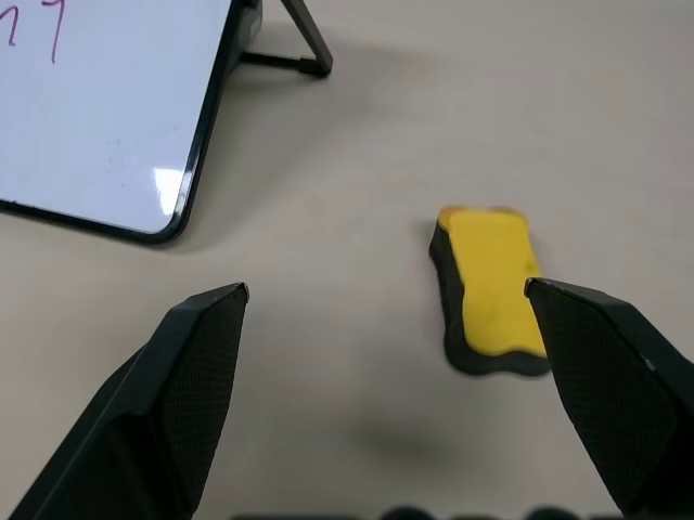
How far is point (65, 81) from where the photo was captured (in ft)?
0.60

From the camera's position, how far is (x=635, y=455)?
6.6cm

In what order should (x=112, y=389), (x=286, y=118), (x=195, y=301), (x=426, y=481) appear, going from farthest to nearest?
(x=286, y=118), (x=426, y=481), (x=195, y=301), (x=112, y=389)

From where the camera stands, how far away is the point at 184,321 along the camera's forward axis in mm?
75

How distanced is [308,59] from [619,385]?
9.17 inches

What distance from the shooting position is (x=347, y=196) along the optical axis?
8.10 inches

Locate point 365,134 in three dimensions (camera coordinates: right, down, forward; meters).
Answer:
(0.013, -0.066, 0.227)

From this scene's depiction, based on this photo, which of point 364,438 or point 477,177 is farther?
point 477,177

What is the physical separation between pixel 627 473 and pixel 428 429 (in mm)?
81

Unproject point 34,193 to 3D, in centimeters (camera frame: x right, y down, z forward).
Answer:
(-13.2, -2.9, 18.2)

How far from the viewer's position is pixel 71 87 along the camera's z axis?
0.18 metres

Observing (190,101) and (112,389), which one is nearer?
(112,389)

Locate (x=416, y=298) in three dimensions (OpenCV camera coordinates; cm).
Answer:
(3.1, 1.6, 17.9)

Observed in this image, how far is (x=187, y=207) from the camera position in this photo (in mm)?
175

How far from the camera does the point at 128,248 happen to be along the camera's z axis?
0.600ft

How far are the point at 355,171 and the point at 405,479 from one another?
0.14 metres

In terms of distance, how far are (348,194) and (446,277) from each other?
2.50 inches

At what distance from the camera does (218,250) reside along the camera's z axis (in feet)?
0.60

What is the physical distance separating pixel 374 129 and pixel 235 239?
0.321ft

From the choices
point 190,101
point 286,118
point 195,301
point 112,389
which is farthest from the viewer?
point 286,118

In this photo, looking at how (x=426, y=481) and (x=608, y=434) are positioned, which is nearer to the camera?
(x=608, y=434)

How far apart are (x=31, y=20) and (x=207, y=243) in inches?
5.04

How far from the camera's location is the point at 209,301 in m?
0.08
